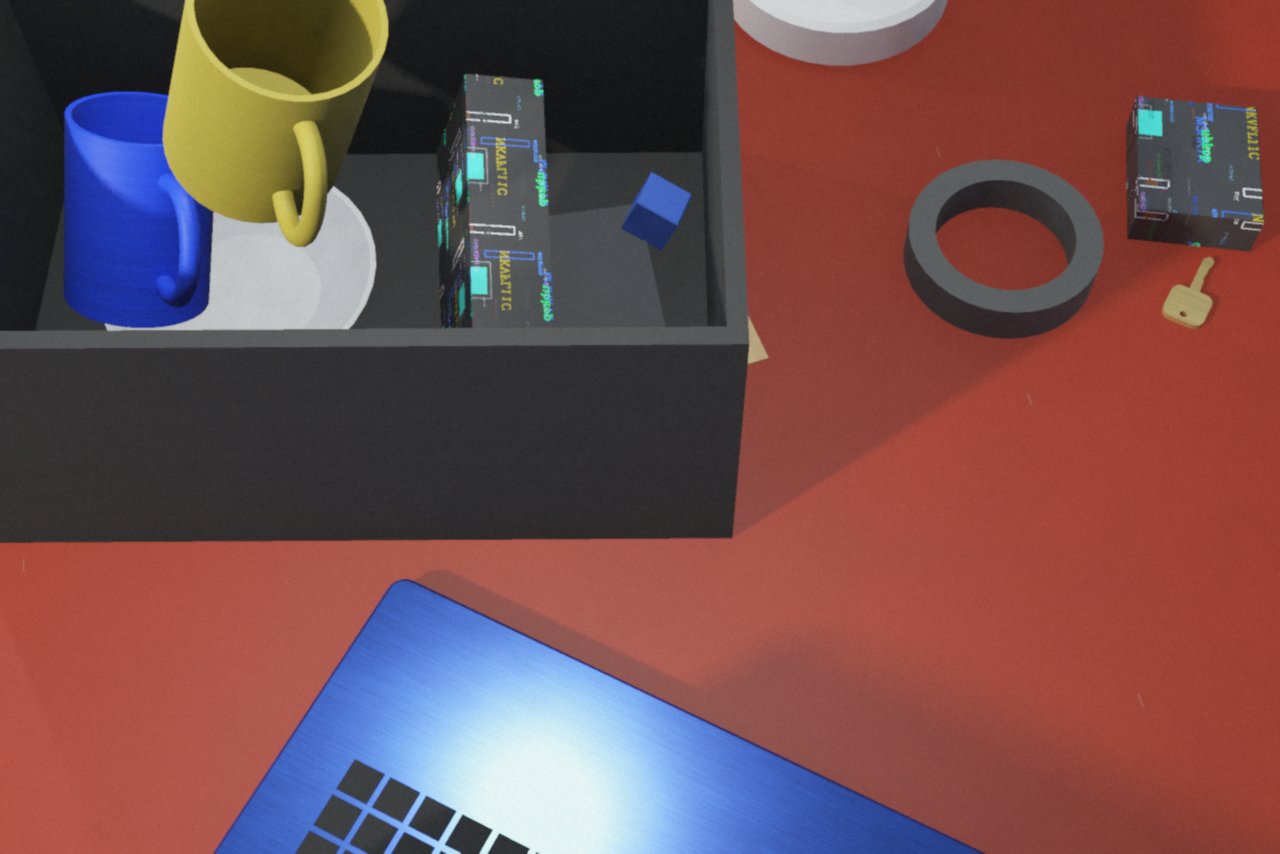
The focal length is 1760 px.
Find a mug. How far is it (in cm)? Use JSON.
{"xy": [264, 131], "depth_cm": 76.3}
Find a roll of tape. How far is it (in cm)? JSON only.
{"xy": [1019, 196], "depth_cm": 98.0}
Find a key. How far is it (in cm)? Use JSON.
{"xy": [1189, 300], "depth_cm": 95.3}
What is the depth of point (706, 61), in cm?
93.9
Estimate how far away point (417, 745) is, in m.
0.809
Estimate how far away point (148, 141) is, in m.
0.908
